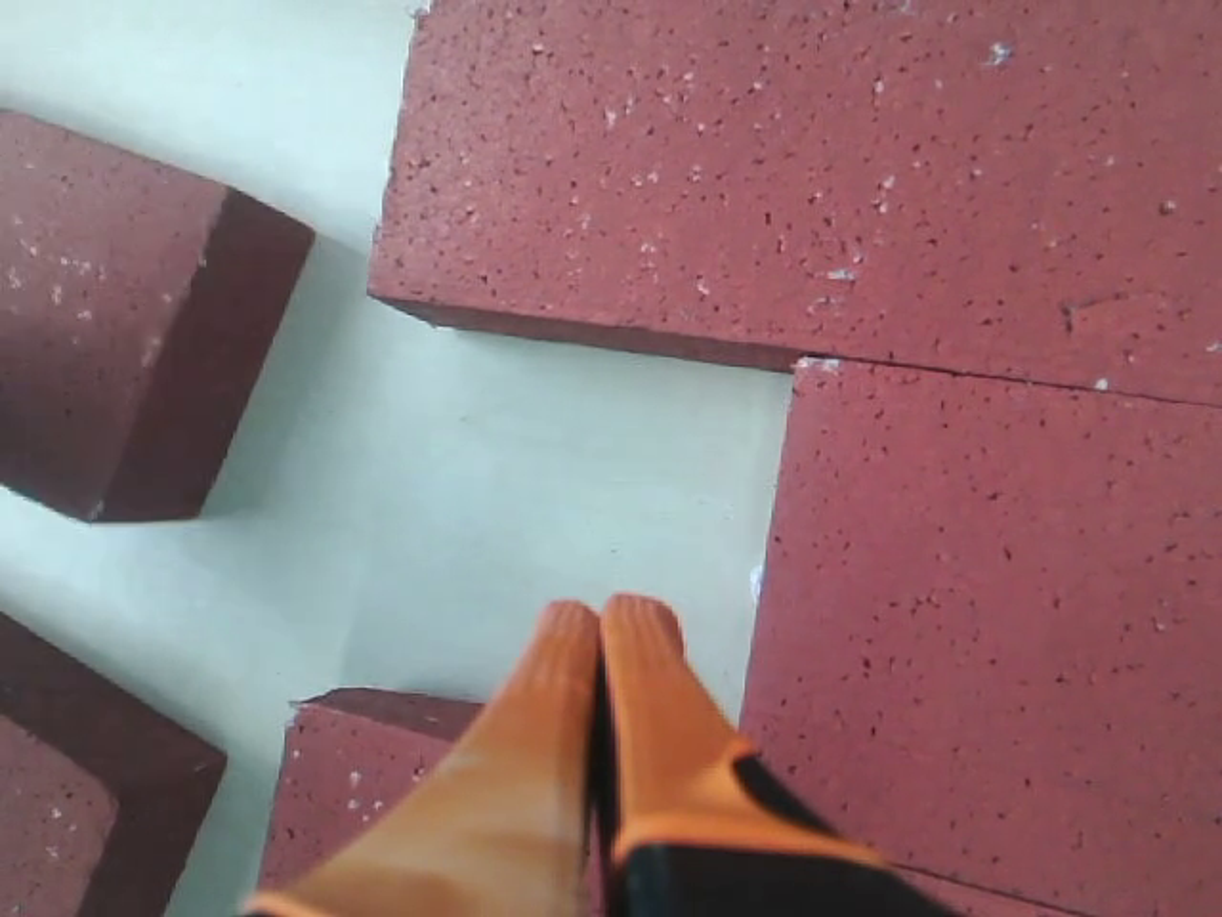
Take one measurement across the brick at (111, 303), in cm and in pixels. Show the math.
Physical size ≈ 11.2 cm
Opposite edges: (42, 500), (160, 165)
Size in the image = √((160 − 42)² + (500 − 165)²) = 355 px
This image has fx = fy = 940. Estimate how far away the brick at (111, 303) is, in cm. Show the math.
Depth = focal length × physical size / size in the image = 940 × 11.2 / 355 = 29.7 cm
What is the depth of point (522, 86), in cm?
27.2
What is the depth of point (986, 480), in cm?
22.9
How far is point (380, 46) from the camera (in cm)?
34.1
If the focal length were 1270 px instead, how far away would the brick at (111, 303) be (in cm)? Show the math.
Depth = focal length × physical size / size in the image = 1270 × 11.2 / 355 = 40.1 cm
